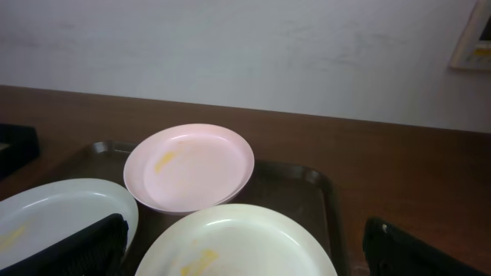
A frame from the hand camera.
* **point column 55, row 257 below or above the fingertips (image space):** Below.
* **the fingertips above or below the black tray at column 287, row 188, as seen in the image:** Below.
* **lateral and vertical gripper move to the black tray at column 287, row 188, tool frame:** 63 mm right; 150 mm down.
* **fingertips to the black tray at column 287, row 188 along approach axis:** 231 mm.
